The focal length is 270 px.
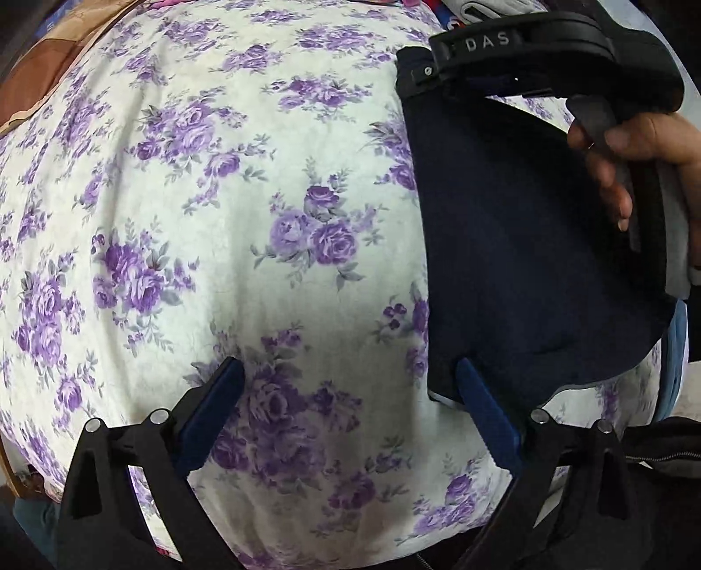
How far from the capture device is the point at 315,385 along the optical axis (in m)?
0.102

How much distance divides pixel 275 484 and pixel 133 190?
161 mm

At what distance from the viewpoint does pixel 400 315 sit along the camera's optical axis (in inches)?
4.50

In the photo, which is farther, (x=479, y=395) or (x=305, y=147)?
(x=305, y=147)

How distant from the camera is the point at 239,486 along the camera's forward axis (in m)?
0.085

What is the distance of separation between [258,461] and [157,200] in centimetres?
13.0

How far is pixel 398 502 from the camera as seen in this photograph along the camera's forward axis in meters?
0.096

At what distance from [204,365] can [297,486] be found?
0.209ft

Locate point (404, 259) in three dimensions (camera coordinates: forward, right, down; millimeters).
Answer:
(120, 25, -14)

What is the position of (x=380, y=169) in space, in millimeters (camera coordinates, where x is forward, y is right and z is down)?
(129, 17, -62)

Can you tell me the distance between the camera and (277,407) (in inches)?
3.82

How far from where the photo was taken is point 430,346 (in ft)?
0.373

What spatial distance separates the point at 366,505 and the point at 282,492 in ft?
0.125

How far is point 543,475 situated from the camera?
0.131 ft

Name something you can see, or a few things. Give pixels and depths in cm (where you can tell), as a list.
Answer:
- bed (263, 219): 11.3 cm
- dark pants (517, 246)

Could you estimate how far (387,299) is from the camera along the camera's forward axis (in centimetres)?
11.5

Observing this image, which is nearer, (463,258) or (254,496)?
(254,496)
